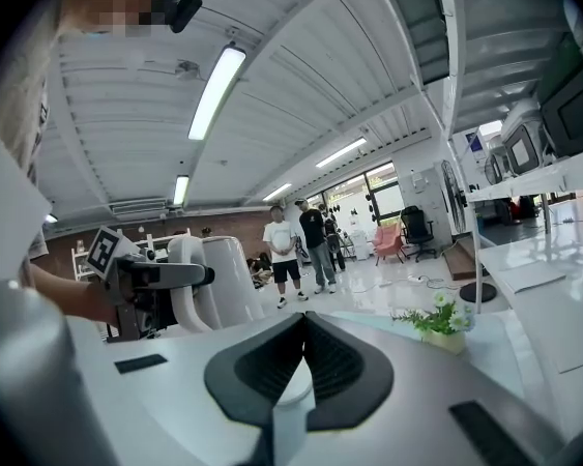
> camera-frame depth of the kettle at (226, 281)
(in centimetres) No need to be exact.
The kettle at (226, 281) is at a depth of 28 cm.
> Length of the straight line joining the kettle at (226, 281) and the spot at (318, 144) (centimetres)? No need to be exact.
The actual distance between the kettle at (226, 281) and the spot at (318, 144) is close to 325 cm.
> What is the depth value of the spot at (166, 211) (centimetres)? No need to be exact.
From where the picture was taken, the spot at (166, 211) is about 350 cm away.
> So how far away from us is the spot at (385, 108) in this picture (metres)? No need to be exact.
The depth of the spot at (385, 108) is 1.84 m.
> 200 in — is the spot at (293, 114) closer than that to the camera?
Yes
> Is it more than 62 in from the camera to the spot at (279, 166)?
Yes
